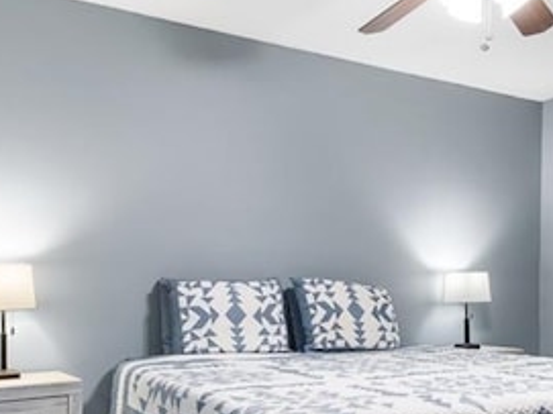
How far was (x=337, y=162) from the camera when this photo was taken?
4.27 meters

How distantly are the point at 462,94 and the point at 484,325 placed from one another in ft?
5.47

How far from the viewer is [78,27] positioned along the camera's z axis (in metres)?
3.55

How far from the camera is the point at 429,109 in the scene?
4686 millimetres

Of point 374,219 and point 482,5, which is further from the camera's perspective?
point 374,219

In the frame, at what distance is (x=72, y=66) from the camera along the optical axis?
3.52 meters

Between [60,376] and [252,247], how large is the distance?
130cm

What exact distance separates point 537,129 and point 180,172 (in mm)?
2955

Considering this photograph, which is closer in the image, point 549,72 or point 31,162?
point 31,162

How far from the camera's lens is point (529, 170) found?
512cm

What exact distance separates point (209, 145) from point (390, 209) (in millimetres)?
1325

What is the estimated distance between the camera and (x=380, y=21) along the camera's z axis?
295 centimetres

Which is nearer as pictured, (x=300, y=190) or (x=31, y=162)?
(x=31, y=162)

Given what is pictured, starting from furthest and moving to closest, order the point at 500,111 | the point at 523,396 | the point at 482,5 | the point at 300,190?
the point at 500,111 > the point at 300,190 > the point at 482,5 > the point at 523,396

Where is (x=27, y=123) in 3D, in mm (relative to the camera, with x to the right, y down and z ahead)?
(-1171, -384, 3385)

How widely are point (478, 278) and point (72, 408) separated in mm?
2677

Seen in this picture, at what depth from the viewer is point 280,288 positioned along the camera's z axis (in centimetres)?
378

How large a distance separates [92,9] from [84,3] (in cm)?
5

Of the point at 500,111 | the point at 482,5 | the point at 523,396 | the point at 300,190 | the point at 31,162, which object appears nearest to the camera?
the point at 523,396

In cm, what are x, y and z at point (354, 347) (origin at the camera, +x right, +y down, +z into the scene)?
(43, 78, 366)

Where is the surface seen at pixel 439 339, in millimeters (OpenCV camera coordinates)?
(1137, 922, 4564)

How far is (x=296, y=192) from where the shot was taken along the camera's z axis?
4100mm

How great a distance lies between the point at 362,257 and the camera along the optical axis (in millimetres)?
4302
